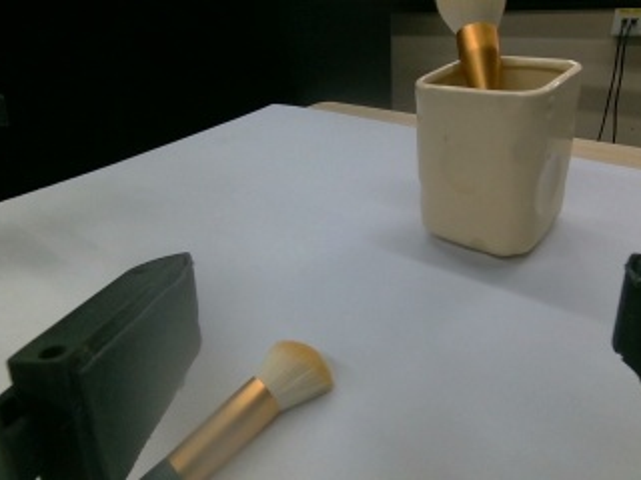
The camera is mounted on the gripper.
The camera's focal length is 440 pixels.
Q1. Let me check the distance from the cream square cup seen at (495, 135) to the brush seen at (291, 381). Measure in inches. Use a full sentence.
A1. The segment joining the cream square cup seen at (495, 135) and the brush seen at (291, 381) has a length of 6.5 in.

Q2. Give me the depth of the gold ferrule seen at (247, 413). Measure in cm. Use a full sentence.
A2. The estimated depth of the gold ferrule seen at (247, 413) from the camera is 18.7 cm.

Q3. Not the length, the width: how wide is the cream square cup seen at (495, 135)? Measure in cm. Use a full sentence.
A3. The span of the cream square cup seen at (495, 135) from edge to edge is 9.4 cm.

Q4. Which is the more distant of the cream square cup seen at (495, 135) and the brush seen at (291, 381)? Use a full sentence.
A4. Given the cream square cup seen at (495, 135) and the brush seen at (291, 381), the farther one from the lens is the cream square cup.

